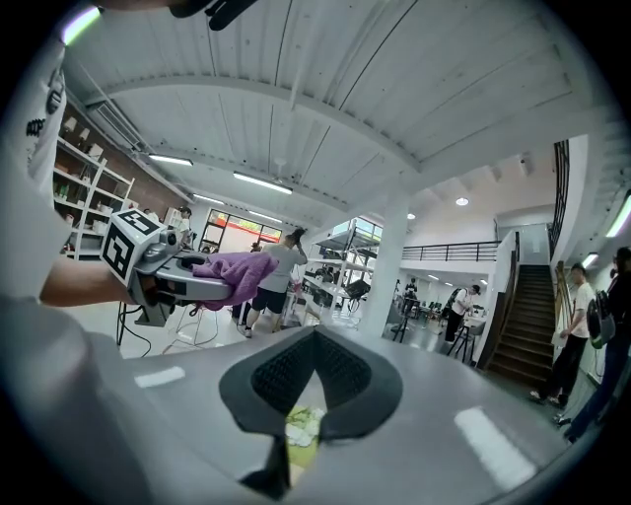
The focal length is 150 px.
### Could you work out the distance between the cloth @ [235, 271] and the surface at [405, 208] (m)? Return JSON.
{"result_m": 2.18}

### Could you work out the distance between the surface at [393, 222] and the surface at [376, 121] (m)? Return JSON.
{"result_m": 1.20}

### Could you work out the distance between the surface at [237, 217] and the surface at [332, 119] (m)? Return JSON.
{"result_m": 4.51}

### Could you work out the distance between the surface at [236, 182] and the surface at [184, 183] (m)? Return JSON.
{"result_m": 2.14}

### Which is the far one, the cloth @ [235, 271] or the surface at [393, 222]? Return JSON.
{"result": "surface at [393, 222]"}

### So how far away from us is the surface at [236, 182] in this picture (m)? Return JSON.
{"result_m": 3.40}

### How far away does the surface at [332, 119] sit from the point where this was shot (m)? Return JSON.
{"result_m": 1.16}

